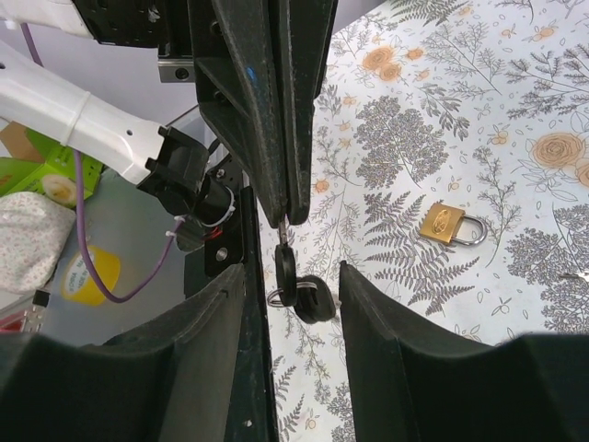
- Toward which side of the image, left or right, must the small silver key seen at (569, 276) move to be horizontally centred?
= left
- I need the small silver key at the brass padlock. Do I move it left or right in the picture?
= left
